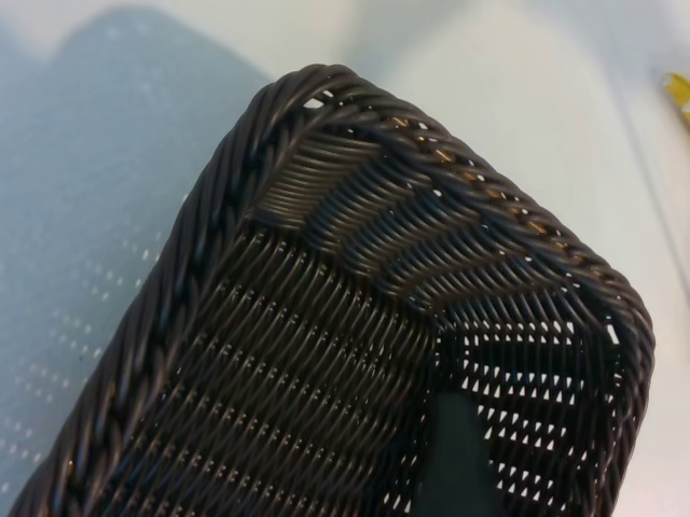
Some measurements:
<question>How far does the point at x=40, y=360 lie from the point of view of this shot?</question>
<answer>I'd say 0.119m.</answer>
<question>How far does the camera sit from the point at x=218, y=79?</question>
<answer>Approximately 0.141m.</answer>
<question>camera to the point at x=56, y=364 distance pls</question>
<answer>The point at x=56, y=364 sits about 0.120m away.</answer>
